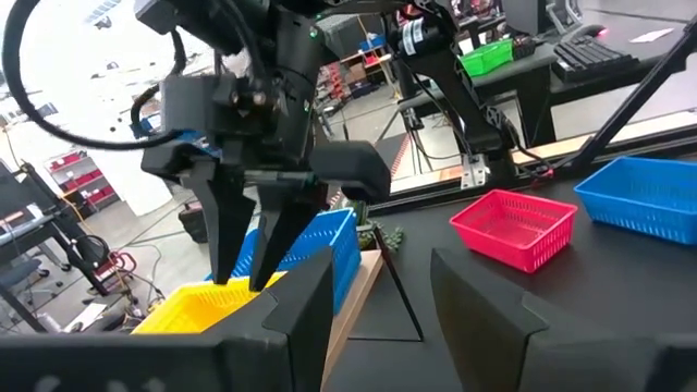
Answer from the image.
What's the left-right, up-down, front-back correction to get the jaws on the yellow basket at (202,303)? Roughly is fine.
The fingertips need to go 16 cm to the left, 16 cm down and 20 cm forward.
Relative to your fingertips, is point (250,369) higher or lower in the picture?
Point (250,369) is lower in the picture.
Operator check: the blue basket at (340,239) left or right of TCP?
The answer is left.
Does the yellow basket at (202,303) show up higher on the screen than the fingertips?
No.
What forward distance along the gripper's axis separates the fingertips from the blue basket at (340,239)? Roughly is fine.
22 cm.
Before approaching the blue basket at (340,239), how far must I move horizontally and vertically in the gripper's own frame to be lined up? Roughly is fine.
The in-plane displacement from the gripper axis to the blue basket at (340,239) amounts to 2 cm to the left and 10 cm down.
